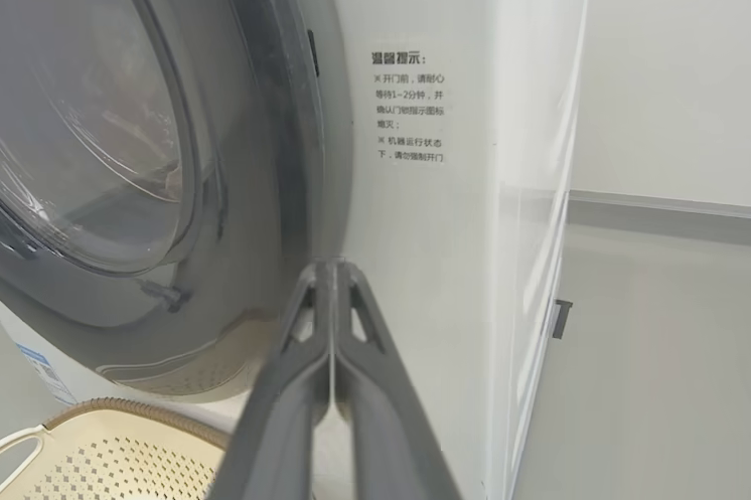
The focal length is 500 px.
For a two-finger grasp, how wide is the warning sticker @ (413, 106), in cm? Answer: Approximately 3.4 cm.
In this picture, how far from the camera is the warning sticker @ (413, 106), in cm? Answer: Approximately 20.7 cm.
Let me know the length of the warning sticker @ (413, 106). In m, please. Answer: Approximately 0.048 m.
